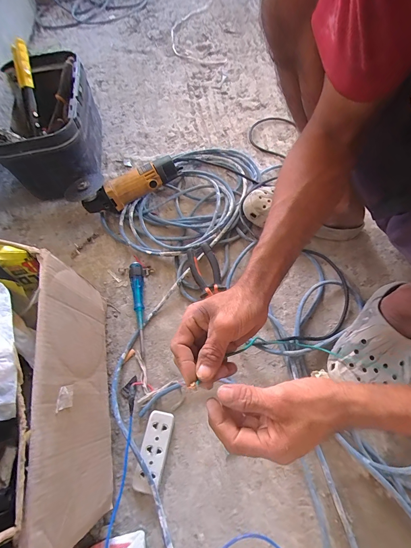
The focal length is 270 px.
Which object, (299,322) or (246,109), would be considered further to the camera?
(246,109)

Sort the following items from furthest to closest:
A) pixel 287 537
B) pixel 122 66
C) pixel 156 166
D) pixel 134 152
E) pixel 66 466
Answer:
pixel 122 66
pixel 134 152
pixel 156 166
pixel 287 537
pixel 66 466

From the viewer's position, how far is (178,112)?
80.5 cm

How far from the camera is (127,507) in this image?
405 millimetres

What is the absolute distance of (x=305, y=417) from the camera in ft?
0.765

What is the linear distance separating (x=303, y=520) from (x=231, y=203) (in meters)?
0.572

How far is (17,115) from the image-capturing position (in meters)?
0.643

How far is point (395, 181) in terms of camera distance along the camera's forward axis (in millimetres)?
408

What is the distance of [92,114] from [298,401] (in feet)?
2.590

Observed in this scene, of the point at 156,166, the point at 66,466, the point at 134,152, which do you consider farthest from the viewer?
the point at 134,152

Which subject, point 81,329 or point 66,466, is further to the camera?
point 81,329

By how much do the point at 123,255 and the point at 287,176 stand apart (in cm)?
41.3

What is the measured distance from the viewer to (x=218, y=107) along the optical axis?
813mm

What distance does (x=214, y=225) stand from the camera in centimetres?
60.1

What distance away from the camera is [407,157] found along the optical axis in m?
0.387

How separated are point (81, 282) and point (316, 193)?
1.251ft

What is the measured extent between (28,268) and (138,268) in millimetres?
201

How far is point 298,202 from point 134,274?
0.359 m

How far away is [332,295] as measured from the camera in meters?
0.535

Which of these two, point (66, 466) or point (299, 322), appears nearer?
point (66, 466)

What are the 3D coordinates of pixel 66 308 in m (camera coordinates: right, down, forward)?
(-0.199, 0.050, 0.379)

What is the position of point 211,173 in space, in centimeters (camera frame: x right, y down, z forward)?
(1.5, -26.4, 69.8)

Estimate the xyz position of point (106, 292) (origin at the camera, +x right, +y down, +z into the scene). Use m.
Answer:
(-0.213, 0.039, 0.571)
